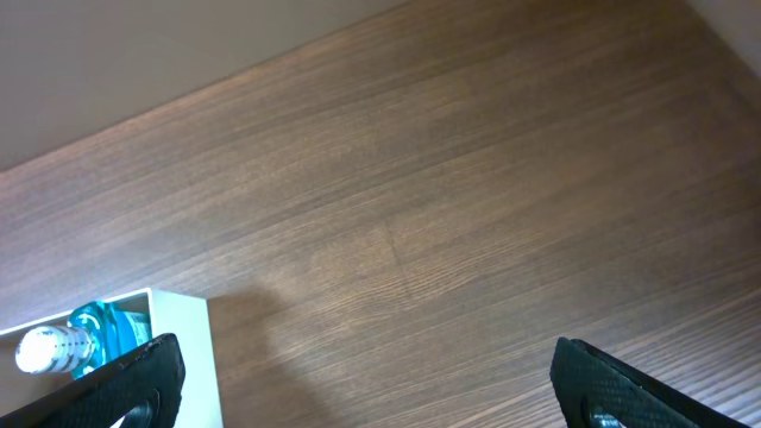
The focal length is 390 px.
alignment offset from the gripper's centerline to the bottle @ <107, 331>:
Left: 22.0 cm, down: 14.6 cm.
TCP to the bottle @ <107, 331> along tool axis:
16.9 cm.
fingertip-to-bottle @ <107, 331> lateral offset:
Left: 22.0 cm.
